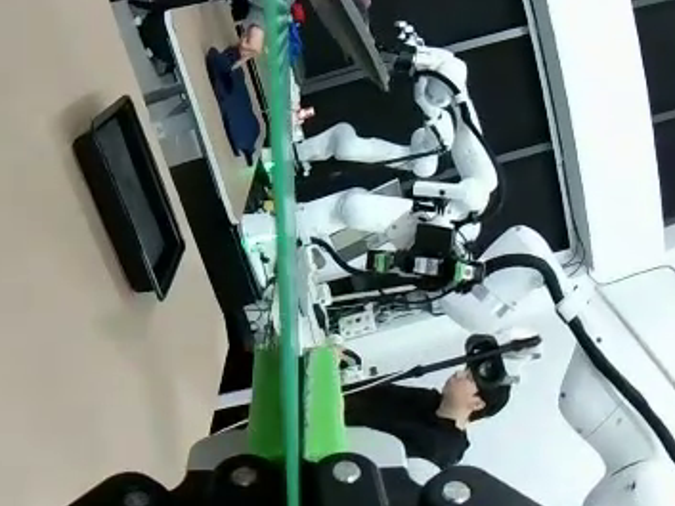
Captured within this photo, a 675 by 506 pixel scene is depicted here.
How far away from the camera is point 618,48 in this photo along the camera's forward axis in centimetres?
428.2

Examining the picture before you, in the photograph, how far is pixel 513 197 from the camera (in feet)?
16.19

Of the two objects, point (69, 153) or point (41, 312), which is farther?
point (69, 153)

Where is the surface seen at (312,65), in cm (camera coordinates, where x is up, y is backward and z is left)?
(123.0, -444.0, 15.8)

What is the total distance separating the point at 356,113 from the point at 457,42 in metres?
0.84

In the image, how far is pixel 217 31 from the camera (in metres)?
2.08

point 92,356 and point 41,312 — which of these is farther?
point 92,356

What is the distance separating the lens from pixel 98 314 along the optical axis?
56.7cm

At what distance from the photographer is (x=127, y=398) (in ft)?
1.91

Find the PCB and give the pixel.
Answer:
[274,113]

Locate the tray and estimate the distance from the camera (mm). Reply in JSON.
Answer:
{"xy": [129, 203], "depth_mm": 676}

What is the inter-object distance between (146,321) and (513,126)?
172.83 inches

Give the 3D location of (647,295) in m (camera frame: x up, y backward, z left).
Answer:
(-0.316, -4.481, -2.147)

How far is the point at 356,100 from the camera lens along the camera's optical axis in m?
4.54

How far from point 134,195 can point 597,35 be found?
4.27 metres

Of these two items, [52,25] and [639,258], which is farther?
[639,258]

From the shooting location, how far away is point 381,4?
4338mm

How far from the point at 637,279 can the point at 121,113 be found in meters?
4.68

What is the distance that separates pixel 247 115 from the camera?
2258mm
